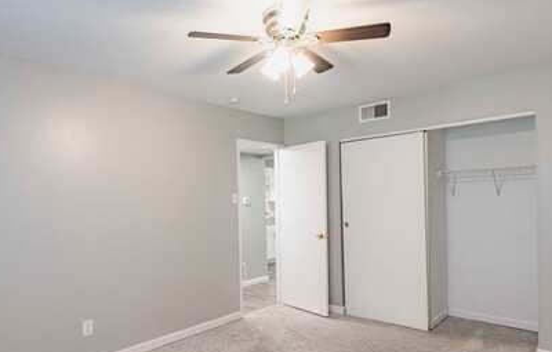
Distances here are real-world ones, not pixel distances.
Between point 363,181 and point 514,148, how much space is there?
1.55 m

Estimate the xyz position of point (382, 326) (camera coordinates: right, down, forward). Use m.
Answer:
(1.14, 1.65, 4.26)

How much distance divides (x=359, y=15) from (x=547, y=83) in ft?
6.82

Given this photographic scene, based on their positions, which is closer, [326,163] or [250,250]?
[326,163]

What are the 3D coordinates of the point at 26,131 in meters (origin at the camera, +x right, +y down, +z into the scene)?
(-1.88, -0.33, 2.75)

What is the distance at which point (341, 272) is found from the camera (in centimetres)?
475

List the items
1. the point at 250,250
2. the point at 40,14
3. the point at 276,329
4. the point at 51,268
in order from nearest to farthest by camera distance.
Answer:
the point at 40,14, the point at 51,268, the point at 276,329, the point at 250,250

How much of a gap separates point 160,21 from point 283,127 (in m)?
3.08

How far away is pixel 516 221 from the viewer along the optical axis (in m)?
4.34

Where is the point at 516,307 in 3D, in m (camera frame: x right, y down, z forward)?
(2.53, 1.40, 4.32)

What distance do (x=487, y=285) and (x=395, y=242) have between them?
115 centimetres

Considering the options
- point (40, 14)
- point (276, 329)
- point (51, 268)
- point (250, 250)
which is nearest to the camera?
point (40, 14)

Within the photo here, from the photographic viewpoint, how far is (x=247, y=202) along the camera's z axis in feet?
21.2

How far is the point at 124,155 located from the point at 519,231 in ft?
13.4

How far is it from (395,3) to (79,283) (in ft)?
9.89

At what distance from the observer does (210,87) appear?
12.1 feet

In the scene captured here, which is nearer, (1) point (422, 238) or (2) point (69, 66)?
(2) point (69, 66)

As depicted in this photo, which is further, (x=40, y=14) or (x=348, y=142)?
(x=348, y=142)

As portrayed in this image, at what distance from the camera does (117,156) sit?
334 cm

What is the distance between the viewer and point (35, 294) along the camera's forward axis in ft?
8.93

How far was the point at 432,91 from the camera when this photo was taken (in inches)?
163

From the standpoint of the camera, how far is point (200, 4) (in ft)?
7.12

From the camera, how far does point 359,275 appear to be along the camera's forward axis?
15.1 feet
